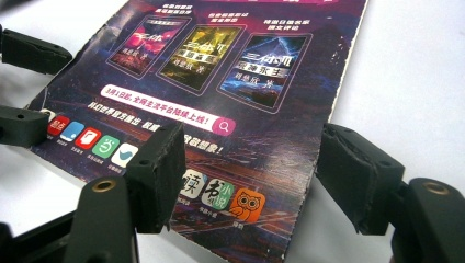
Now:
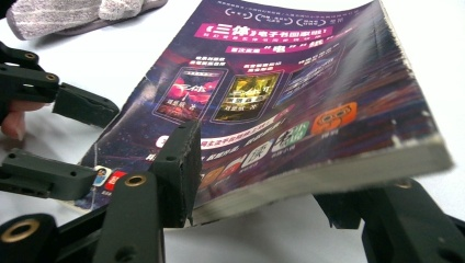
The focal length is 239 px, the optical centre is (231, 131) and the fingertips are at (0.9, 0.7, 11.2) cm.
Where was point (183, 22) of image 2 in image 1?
out of view
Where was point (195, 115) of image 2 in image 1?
[144, 65]
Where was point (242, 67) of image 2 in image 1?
[207, 16]
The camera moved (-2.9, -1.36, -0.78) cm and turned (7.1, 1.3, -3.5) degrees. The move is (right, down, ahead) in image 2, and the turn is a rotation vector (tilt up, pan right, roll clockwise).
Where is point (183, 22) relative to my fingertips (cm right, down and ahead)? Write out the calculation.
Match in image 1: out of view, so can't triangulate
Depth by eye ≈ 28.5 cm
Right of the camera = (x - centre x) · depth / focal length = (183 - 231) · 28.5 / 239 = -5.7 cm
Down from the camera = (y - centre y) · depth / focal length = (22 - 131) · 28.5 / 239 = -13.0 cm
Offset = (right, down, depth) - fingertips = (-5.7, -13.0, 28.5) - (0.9, 0.7, 11.2) = (-6.6, -13.7, 17.3) cm
Is that point where the fingertips would close? no
